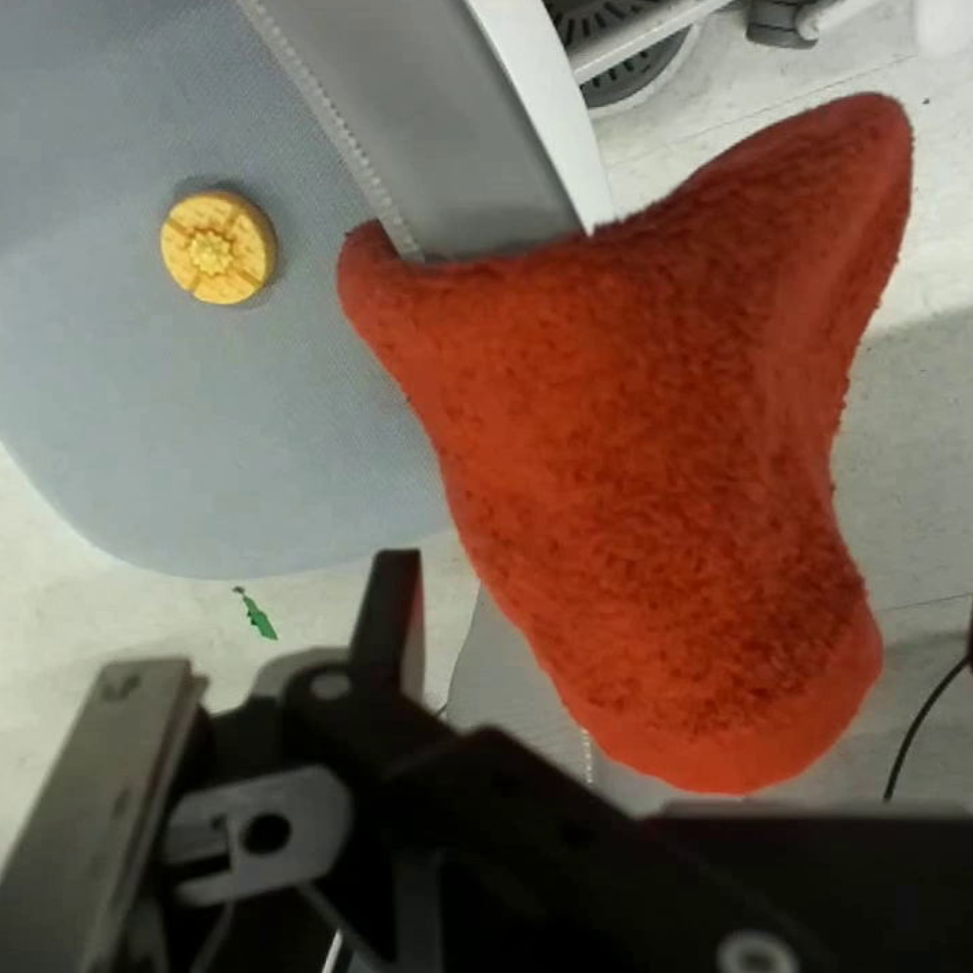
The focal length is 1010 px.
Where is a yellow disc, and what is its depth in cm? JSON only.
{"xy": [215, 237], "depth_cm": 65.1}
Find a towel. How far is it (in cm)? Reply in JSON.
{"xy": [617, 361], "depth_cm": 16.5}
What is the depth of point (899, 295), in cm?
105.3
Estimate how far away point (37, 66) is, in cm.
63.4
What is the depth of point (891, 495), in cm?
116.1
